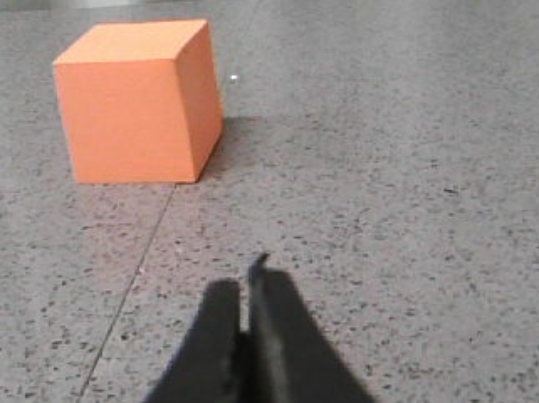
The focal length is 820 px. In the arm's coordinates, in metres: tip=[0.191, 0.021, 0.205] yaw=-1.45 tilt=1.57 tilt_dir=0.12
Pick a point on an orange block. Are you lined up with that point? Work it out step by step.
Orange block: at (136, 83)
Where the gripper would land if lowered straight down: below the image
Error right in the image ≈ -0.053 m
Error up in the image ≈ 0.258 m
Image right, in the arm's axes = (cos(yaw), sin(yaw)) = (cos(-1.45), sin(-1.45)) = (0.121, -0.993)
Image up, in the arm's axes = (-sin(yaw), cos(yaw)) = (0.993, 0.121)
Move = error right × image right + error up × image up = -0.053 × (0.121, -0.993) + 0.258 × (0.993, 0.121) = (0.250, 0.084) m
Target = tip + move = (0.191, 0.021) + (0.250, 0.084) = (0.441, 0.105) m
Distance to move = √(0.250² + 0.084²) = 0.264 m
Lined up (within 0.02 m)? 0.264 ≥ 0.02, so no
